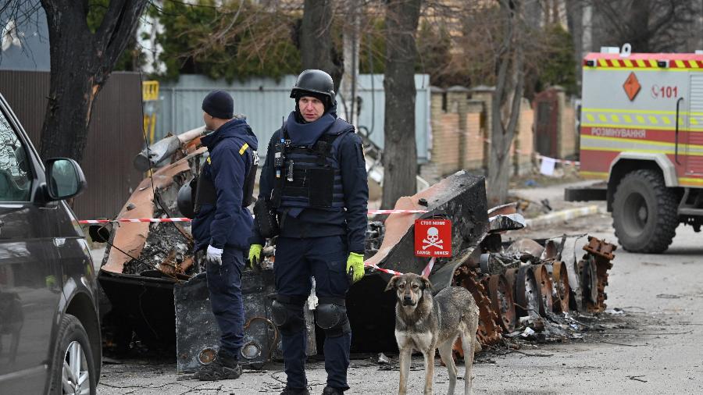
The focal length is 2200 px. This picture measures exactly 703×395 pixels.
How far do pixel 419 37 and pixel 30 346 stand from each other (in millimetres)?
40749

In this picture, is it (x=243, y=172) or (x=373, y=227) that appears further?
(x=373, y=227)

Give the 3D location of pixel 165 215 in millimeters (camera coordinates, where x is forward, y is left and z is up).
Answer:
(17687, 1494, -142)

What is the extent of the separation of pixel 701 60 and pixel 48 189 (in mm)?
21144

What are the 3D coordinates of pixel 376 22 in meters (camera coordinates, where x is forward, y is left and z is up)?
(37.19, -0.43, 2.97)

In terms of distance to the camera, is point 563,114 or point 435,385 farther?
point 563,114

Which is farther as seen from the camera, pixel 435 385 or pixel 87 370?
pixel 435 385

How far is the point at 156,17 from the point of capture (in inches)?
1751

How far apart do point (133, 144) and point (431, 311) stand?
70.6ft

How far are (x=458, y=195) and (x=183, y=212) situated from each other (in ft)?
8.65

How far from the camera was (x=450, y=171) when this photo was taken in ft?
182

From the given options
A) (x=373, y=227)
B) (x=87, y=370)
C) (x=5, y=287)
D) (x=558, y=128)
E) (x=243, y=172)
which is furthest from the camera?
(x=558, y=128)

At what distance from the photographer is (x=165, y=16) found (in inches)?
1720

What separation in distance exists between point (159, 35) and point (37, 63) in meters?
14.3

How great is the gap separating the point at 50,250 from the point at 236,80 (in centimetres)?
3907

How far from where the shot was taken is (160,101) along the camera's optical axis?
47.7 m

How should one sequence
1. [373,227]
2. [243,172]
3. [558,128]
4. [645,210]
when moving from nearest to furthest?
[243,172], [373,227], [645,210], [558,128]

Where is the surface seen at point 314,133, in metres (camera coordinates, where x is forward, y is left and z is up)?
(12.54, 0.21, 0.37)

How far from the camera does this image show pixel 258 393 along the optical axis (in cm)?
1371

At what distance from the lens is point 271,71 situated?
47.9 meters

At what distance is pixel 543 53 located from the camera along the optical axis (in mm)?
53469

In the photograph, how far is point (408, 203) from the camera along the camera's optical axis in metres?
16.7

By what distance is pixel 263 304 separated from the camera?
15.6m
